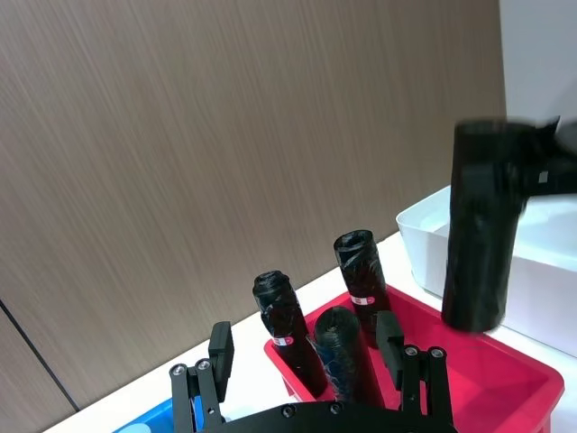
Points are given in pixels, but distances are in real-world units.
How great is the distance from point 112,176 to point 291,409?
0.447 metres

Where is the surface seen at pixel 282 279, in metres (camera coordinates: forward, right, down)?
(0.378, -0.008, 0.071)

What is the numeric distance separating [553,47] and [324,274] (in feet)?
1.958

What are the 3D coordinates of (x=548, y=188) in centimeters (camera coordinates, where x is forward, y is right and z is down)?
(20.3, 14.9, -1.4)

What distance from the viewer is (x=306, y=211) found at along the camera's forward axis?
2.041 feet

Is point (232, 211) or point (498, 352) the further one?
point (232, 211)

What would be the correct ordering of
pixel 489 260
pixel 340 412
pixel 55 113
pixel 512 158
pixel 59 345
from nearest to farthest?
pixel 340 412 → pixel 512 158 → pixel 489 260 → pixel 55 113 → pixel 59 345

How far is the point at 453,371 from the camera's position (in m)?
0.389

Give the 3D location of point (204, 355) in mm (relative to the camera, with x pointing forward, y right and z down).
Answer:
(549, -134, 223)

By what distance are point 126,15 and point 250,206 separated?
0.308 meters

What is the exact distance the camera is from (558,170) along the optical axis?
199 mm

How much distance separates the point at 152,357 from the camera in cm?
54.1

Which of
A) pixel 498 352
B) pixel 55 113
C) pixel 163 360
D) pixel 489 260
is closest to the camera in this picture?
pixel 489 260

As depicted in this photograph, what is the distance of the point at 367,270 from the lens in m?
0.393

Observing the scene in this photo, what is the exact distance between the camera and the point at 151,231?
0.511 metres

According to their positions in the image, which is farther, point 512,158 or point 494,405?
point 494,405

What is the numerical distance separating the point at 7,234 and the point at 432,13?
2.500 feet

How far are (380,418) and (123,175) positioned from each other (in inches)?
18.32

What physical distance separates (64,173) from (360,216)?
0.481 meters

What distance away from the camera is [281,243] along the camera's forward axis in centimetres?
61.1

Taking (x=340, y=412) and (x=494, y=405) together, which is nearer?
(x=340, y=412)

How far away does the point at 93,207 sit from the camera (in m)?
0.473

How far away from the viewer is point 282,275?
1.251 ft
